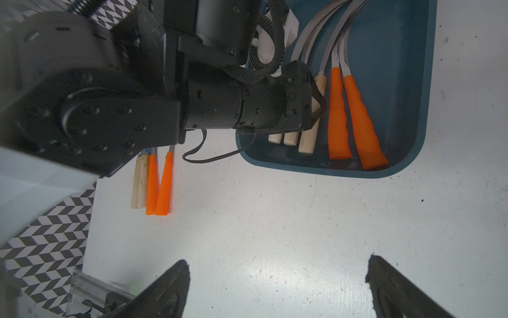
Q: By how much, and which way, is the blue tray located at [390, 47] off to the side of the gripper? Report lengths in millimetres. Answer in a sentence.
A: Measured left/right from the fingertips, the blue tray located at [390, 47] sits 188 millimetres to the right.
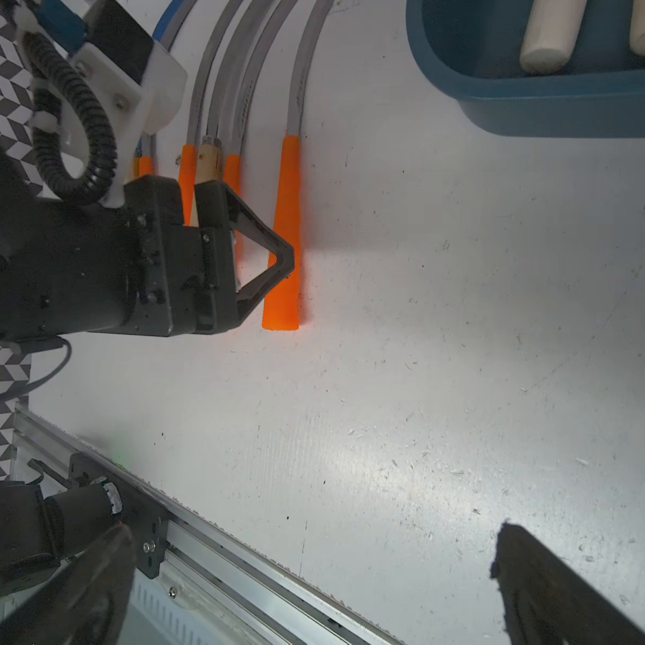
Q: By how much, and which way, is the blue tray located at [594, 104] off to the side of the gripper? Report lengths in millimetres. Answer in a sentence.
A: Measured left/right from the fingertips, the blue tray located at [594, 104] sits 113 millimetres to the right.
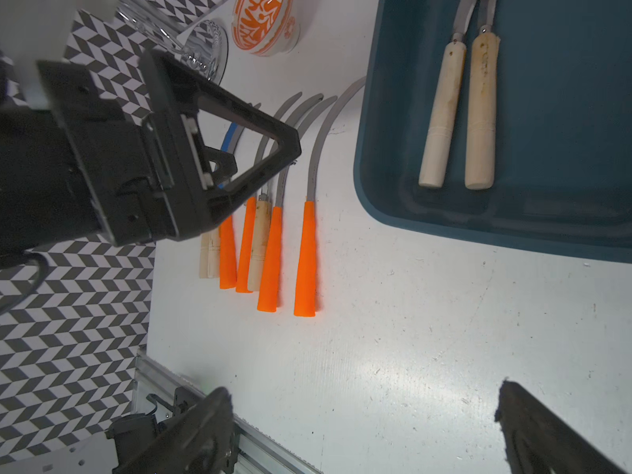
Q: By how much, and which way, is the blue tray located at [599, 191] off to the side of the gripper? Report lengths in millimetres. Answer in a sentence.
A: Measured left/right from the fingertips, the blue tray located at [599, 191] sits 193 millimetres to the right.
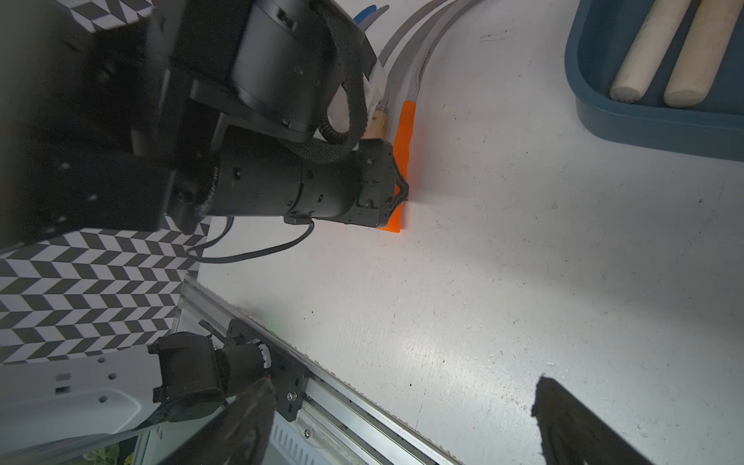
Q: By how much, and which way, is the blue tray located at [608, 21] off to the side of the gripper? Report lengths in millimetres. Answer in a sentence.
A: Measured left/right from the fingertips, the blue tray located at [608, 21] sits 193 millimetres to the right.
